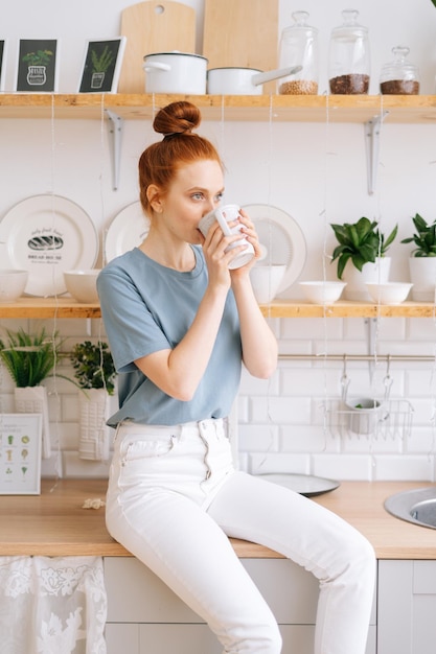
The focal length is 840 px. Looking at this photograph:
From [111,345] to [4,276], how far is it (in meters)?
0.51

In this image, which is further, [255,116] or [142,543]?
[255,116]

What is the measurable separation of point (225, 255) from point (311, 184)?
71 centimetres

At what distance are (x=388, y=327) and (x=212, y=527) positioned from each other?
943 mm

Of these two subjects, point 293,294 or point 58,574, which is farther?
point 293,294

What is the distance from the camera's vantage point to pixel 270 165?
7.66 ft

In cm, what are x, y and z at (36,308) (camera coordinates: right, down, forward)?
(-46, -5, 212)

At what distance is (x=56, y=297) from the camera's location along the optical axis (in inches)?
92.0

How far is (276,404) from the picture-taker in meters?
2.39

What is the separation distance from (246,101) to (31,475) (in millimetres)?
1122

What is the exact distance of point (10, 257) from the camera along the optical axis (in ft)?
7.68

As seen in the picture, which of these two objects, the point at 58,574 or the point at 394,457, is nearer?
the point at 58,574

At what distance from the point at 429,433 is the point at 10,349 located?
1.20 m

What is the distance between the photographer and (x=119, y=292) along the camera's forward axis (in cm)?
179

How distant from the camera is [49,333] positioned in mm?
2385

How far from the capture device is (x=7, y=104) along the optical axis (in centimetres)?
208

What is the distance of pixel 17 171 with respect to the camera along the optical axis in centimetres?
235

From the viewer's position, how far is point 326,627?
1.66 metres

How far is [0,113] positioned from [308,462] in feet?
4.20

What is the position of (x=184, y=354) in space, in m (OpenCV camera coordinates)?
(-0.07, 0.06, 1.73)

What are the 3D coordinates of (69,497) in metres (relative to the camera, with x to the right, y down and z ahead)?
(-0.39, 0.45, 2.20)
